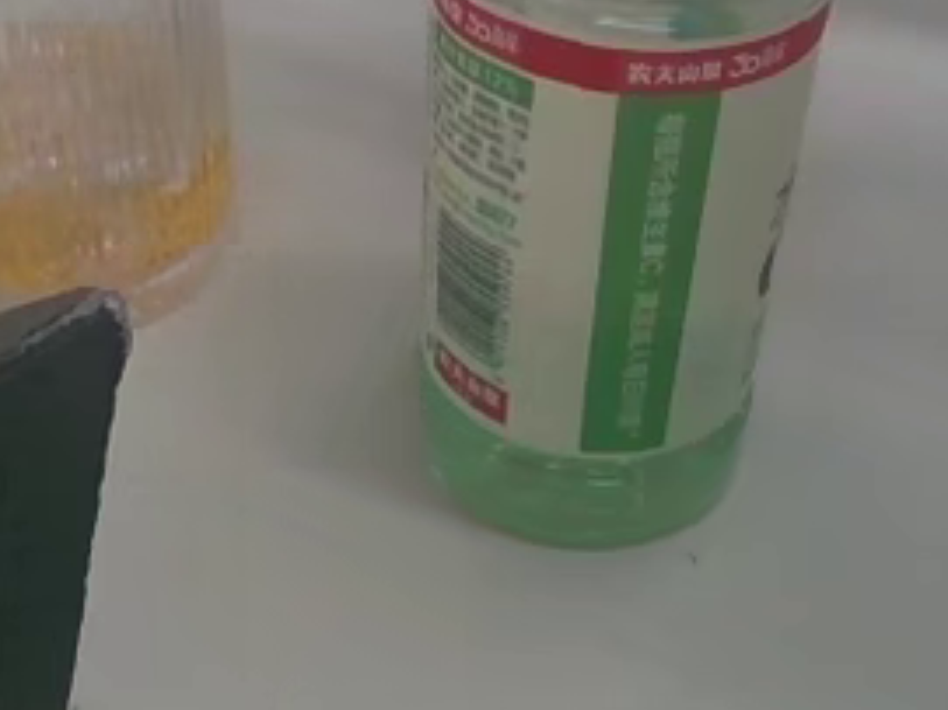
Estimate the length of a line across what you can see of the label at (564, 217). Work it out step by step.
True span ≈ 5.7 cm
Opposite edges: (428, 205), (776, 237)
Span in pixels = √((776 − 428)² + (237 − 205)²) = 349 px
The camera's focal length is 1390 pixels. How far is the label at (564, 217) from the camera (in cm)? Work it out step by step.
Depth = focal length × true span / span in pixels = 1390 × 5.7 / 349 = 22.7 cm
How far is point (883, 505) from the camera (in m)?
0.25
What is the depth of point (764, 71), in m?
0.20
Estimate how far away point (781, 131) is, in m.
0.21
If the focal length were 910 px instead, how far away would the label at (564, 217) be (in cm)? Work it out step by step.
Depth = focal length × true span / span in pixels = 910 × 5.7 / 349 = 14.9 cm
